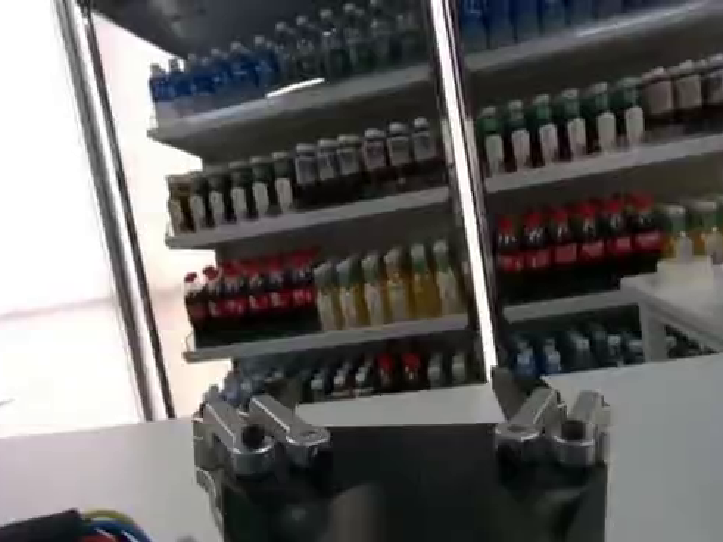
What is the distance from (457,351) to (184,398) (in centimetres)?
141.8

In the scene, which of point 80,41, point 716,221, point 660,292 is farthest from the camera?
point 80,41

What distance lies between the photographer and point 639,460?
0.38 m

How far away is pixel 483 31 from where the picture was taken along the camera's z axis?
1335 mm

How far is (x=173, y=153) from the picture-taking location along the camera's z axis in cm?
219.2

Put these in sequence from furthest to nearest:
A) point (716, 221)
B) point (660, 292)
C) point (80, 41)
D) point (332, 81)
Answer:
point (80, 41), point (332, 81), point (716, 221), point (660, 292)

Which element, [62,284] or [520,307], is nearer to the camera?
[520,307]

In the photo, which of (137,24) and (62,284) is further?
(62,284)

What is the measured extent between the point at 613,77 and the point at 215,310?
1429 mm

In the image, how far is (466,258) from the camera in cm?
121.1

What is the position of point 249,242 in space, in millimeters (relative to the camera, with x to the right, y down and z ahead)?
(-408, -104, 1817)

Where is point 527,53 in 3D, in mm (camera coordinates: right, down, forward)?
(446, -579, 1287)

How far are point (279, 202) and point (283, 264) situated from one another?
18.8 cm

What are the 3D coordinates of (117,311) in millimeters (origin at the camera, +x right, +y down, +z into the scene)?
(-1149, 192, 2344)

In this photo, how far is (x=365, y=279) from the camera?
1.42 metres

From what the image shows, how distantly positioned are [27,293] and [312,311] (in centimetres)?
177.0

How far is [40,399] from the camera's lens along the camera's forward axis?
8.195ft

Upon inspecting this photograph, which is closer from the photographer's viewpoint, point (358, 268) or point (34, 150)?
point (358, 268)

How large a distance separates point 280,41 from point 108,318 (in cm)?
159.5

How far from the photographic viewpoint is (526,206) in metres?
1.51

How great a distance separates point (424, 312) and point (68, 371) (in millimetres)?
1975

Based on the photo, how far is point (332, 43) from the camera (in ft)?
4.72

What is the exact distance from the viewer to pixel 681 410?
0.45 m
